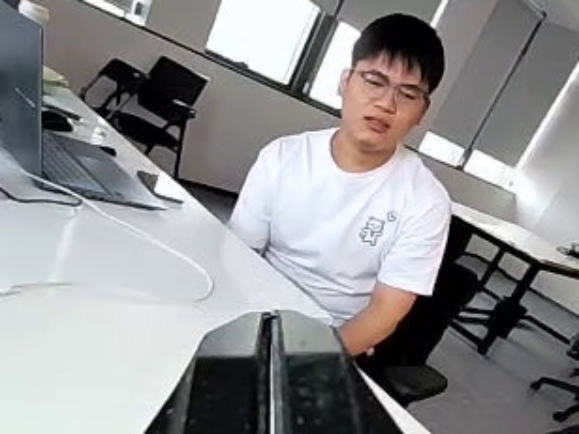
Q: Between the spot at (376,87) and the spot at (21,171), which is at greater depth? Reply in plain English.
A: Probably the spot at (376,87).
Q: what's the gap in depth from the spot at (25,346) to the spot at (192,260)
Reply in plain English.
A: Close to 14.6 inches.
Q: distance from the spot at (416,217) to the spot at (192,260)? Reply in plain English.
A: 19.0 inches or so.
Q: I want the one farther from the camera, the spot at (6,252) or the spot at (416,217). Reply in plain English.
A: It's the spot at (416,217).
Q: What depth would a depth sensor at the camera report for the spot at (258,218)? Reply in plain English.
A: Approximately 48.1 inches.
